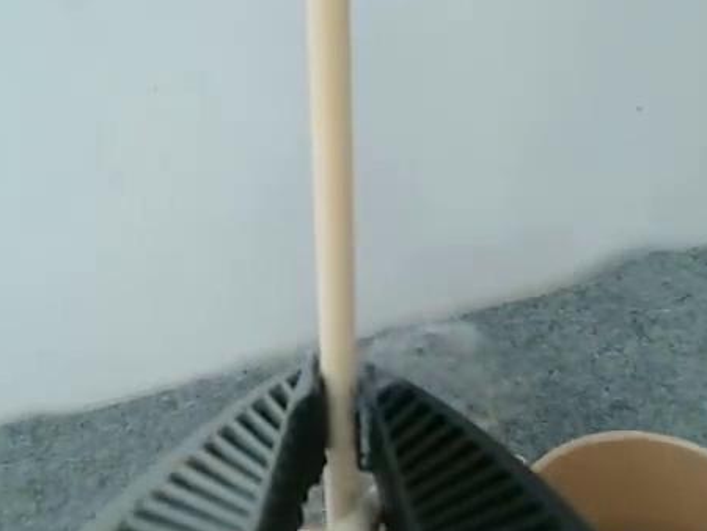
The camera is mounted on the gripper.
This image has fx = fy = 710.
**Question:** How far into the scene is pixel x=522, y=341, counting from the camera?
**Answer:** about 16.3 in

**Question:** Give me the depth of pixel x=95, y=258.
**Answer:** about 14.8 in

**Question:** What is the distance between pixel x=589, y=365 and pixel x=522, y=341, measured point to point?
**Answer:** about 1.6 in

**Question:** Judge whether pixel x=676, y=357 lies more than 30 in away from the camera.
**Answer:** no

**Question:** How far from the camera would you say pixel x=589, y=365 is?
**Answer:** about 15.9 in

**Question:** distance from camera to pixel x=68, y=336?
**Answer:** about 15.9 in

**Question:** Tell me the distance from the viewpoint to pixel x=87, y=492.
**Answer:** about 14.8 in

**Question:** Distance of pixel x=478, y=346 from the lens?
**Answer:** about 16.2 in

